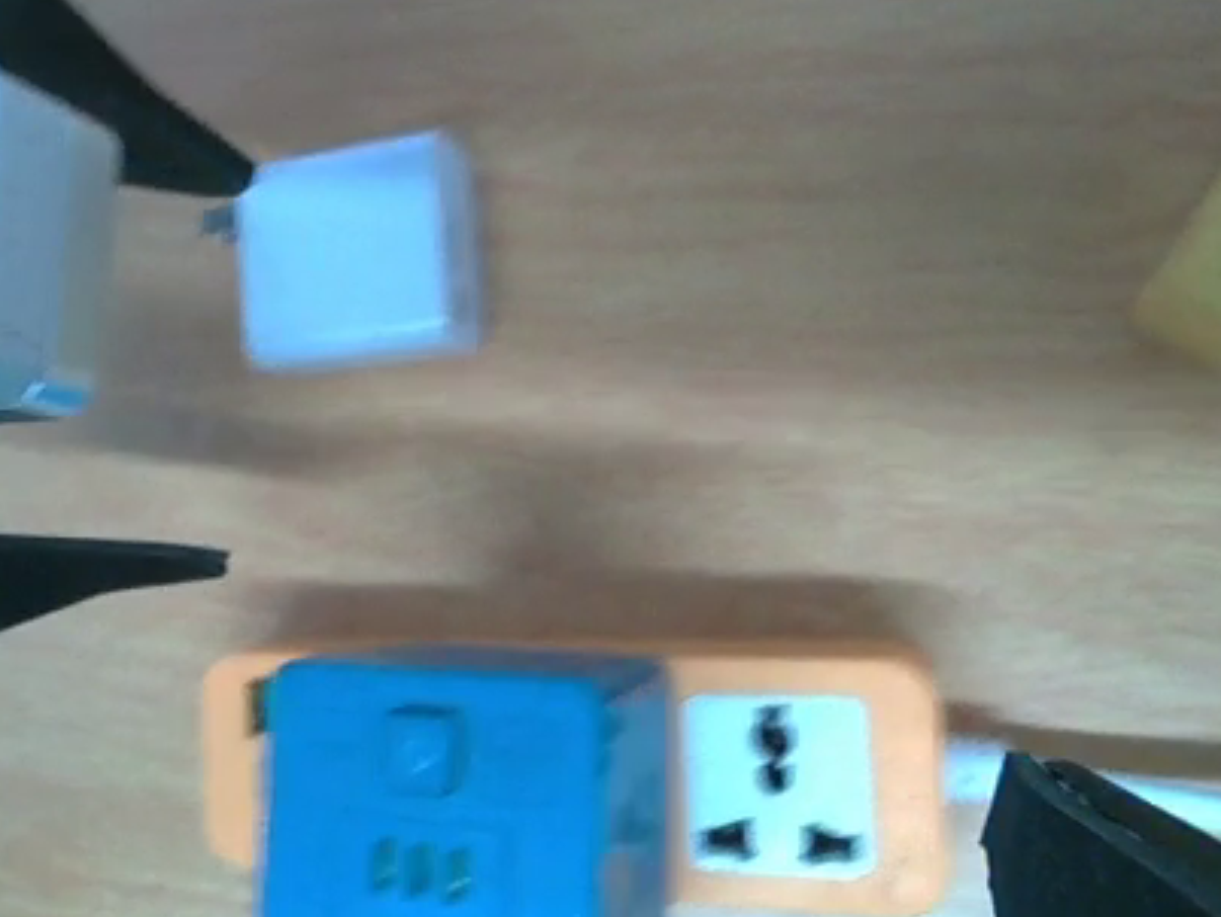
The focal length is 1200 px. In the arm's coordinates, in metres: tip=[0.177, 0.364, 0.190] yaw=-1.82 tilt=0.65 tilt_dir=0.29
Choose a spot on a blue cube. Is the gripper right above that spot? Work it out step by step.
Blue cube: at (463, 879)
Going straight down, the gripper lands at: (728, 644)
Error right in the image ≈ -0.032 m
Error up in the image ≈ -0.032 m
Image right, in the arm's axes = (cos(yaw), sin(yaw)) = (cos(-1.82), sin(-1.82)) = (-0.247, -0.969)
Image up, in the arm's axes = (-sin(yaw), cos(yaw)) = (0.969, -0.247)
Move = error right × image right + error up × image up = -0.032 × (-0.247, -0.969) + (-0.032) × (0.969, -0.247) = (-0.023, 0.039) m
Goal = tip + move = (0.177, 0.364) + (-0.023, 0.039) = (0.154, 0.403) m
Length of the move = √((-0.023)² + 0.039²) = 0.045 m
Lined up (within 0.02 m)? 0.045 ≥ 0.02, so no
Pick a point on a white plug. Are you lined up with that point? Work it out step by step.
White plug: at (356, 235)
Going straight down, the gripper lands at: (728, 644)
Error right in the image ≈ -0.081 m
Error up in the image ≈ 0.090 m
Image right, in the arm's axes = (cos(yaw), sin(yaw)) = (cos(-1.82), sin(-1.82)) = (-0.247, -0.969)
Image up, in the arm's axes = (-sin(yaw), cos(yaw)) = (0.969, -0.247)
Move = error right × image right + error up × image up = -0.081 × (-0.247, -0.969) + 0.090 × (0.969, -0.247) = (0.107, 0.056) m
Goal = tip + move = (0.177, 0.364) + (0.107, 0.056) = (0.284, 0.420) m
Length of the move = √(0.107² + 0.056²) = 0.121 m
Lined up (within 0.02 m)? 0.121 ≥ 0.02, so no
